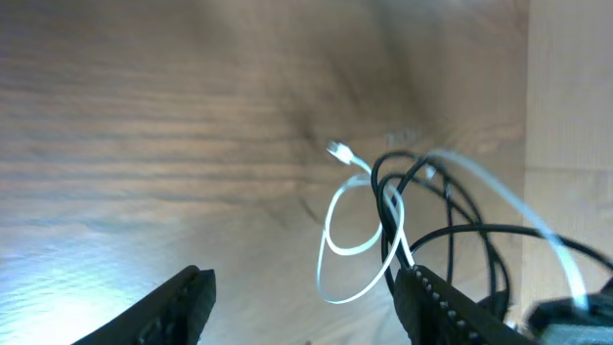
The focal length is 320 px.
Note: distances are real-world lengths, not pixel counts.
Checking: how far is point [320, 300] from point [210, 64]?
About 10.0 inches.
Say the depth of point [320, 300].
About 13.2 inches.
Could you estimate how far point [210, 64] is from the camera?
About 9.6 inches.
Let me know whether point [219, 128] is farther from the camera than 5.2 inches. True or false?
True.
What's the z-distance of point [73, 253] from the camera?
About 7.7 inches.
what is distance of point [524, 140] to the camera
About 28.9 inches.
